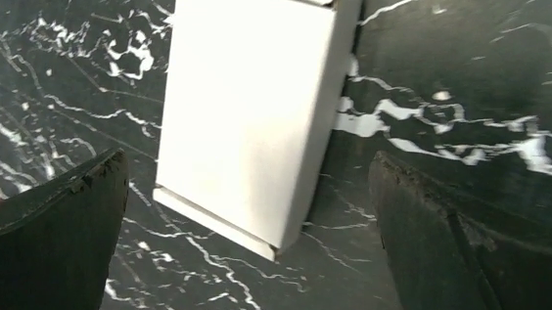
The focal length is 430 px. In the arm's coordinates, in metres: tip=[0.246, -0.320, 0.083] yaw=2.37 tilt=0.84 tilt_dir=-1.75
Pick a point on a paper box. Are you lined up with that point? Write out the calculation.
Paper box: at (253, 102)
Spot straight below the gripper: (297, 130)
Error right in the picture: about -0.021 m
Error up in the picture: about 0.010 m
Picture right, in the arm's axes = (cos(yaw), sin(yaw)) = (cos(2.37), sin(2.37)) = (-0.717, 0.697)
Picture up, in the arm's axes = (-sin(yaw), cos(yaw)) = (-0.697, -0.717)
Move = error right * picture right + error up * picture up = -0.021 * (-0.717, 0.697) + 0.010 * (-0.697, -0.717) = (0.008, -0.022) m
Target = tip + move = (0.246, -0.320) + (0.008, -0.022) = (0.254, -0.342) m
Length of the move = sqrt(0.008^2 + (-0.022)^2) = 0.023 m
Lined up (within 0.02 m)? 0.023 >= 0.02, so no
